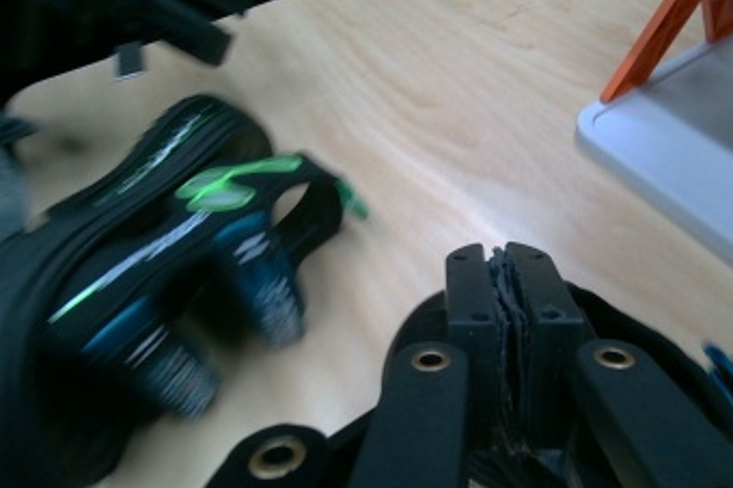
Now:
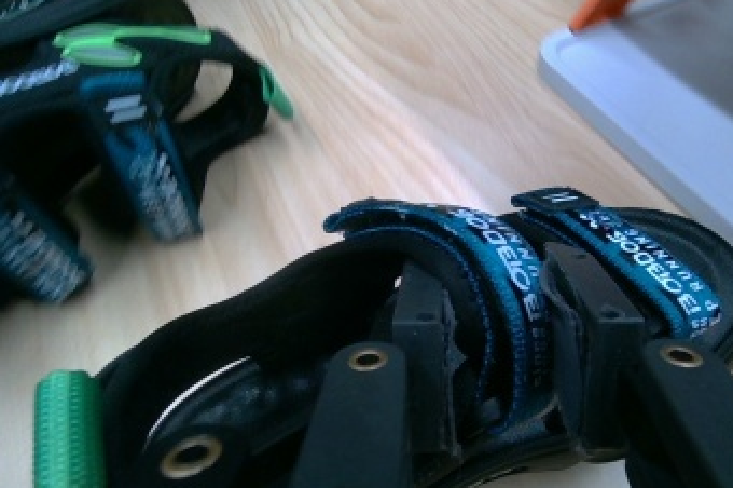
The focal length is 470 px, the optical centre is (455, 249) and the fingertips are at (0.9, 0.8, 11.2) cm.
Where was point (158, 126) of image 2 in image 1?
[277, 255]
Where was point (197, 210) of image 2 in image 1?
[301, 318]
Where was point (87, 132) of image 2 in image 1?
[217, 275]
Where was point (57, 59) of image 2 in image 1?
[186, 211]
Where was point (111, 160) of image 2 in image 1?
[239, 295]
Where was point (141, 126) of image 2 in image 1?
[264, 259]
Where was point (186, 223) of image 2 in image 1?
[295, 331]
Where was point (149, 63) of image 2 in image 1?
[260, 198]
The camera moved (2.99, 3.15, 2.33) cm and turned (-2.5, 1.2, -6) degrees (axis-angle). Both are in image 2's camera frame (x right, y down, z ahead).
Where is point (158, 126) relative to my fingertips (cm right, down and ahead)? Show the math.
In image 1: (277, 255)
Lens distortion: small
Corrected for the turn = (277, 255) rotated by (2.5, -1.2, 6) degrees = (267, 215)
Disparity in x = 267 − 158 = 109 px
Pixels from centre = 267 − 455 = -188 px
Depth = (focal length × move right − pixels from centre × move ahead) ÷ disparity = (470 × 2.99 − (-188) × 2.33) ÷ 109 = (1405.3 − (-438.04)) ÷ 109 = 1843.34 ÷ 109 = 16.9 cm
Right of the camera ≈ -10.8 cm
Down from the camera ≈ -4.5 cm
From the fingertips = (right, down, depth) − fingertips = (-10.8, -4.5, 16.9) − (0.9, 0.8, 11.2) = (-11.7, -5.3, 5.7) cm
Between the fingers? no
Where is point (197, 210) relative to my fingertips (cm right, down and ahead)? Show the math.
In image 1: (301, 318)
Lens distortion: small
Corrected for the turn = (301, 318) rotated by (2.5, -1.2, 6) degrees = (285, 281)
Disparity in x = 285 − 197 = 88 px
Pixels from centre = 285 − 455 = -170 px
Depth = (focal length × move right − pixels from centre × move ahead) ÷ disparity = (470 × 2.99 − (-170) × 2.33) ÷ 88 = (1405.3 − (-396.1)) ÷ 88 = 1801.4 ÷ 88 = 20.5 cm
Right of the camera = (x − centre x) × depth ÷ focal length = (197 − 455) × 20.5 ÷ 470 = -11.3 cm
Down from the camera = (y − centre y) × depth ÷ focal length = (210 − 249) × 20.5 ÷ 470 = -1.7 cm
From the fingertips = (right, down, depth) − fingertips = (-11.3, -1.7, 20.5) − (0.9, 0.8, 11.2) = (-12.2, -2.5, 9.3) cm
Between the fingers? no
